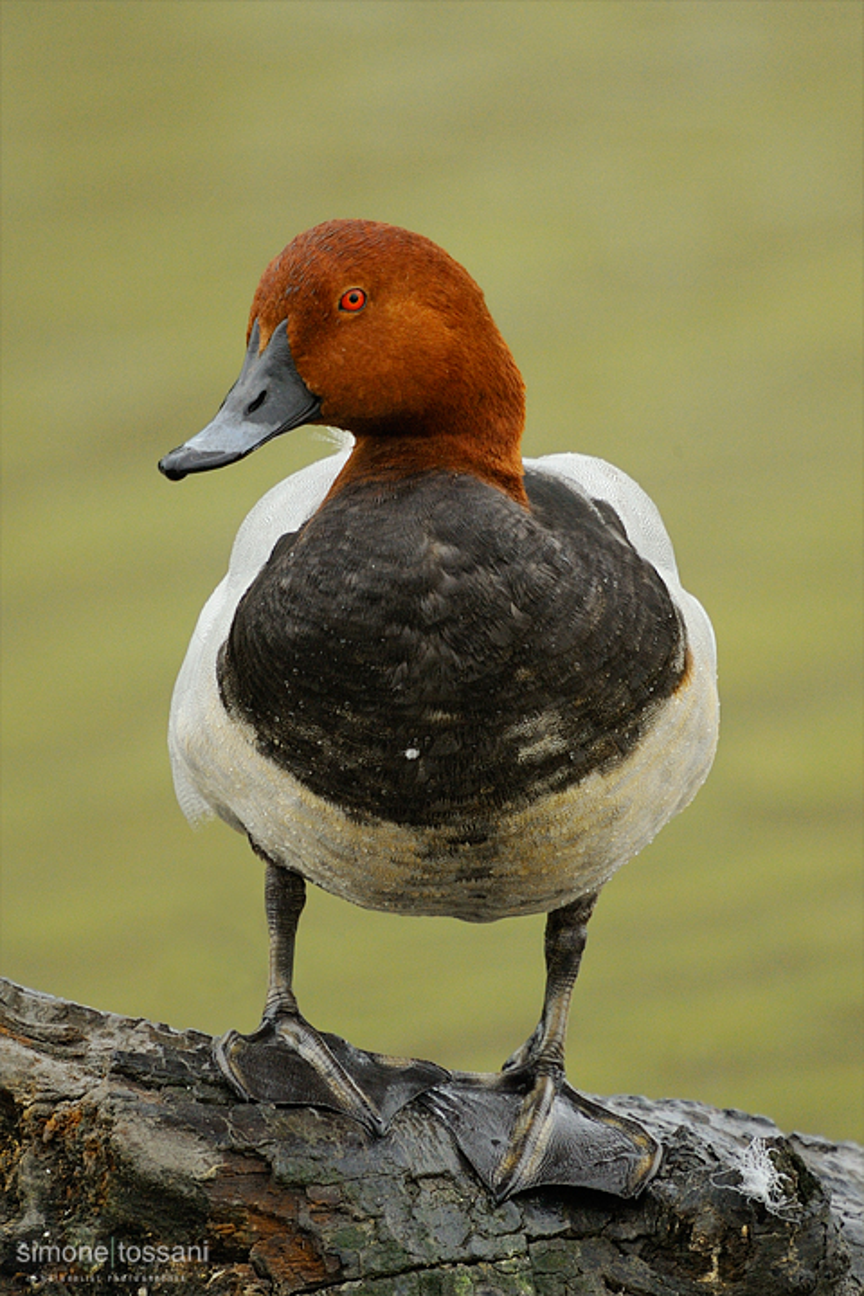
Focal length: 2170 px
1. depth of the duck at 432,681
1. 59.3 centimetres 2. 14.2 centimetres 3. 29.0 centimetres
1
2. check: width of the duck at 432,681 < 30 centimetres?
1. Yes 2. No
1
